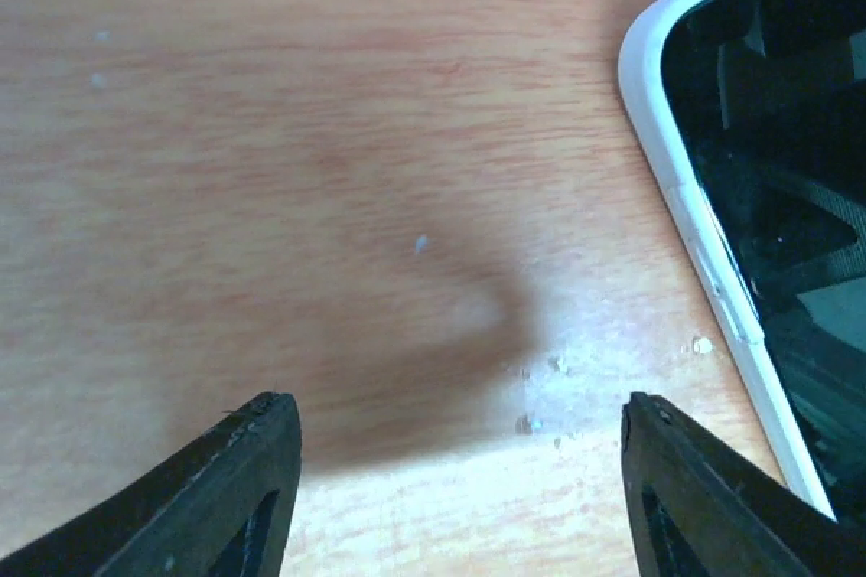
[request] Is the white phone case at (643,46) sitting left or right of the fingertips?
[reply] Looks like right.
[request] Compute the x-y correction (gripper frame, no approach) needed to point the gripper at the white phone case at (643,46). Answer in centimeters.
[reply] It's 3.3 centimeters right and 5.7 centimeters up in the gripper's frame.
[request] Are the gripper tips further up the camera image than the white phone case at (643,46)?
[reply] No.
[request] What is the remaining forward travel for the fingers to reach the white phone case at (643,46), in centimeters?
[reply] About 3.8 centimeters along the axis.
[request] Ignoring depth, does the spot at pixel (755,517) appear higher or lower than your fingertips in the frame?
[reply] In the frame, the spot at pixel (755,517) appears lower than the fingertips.
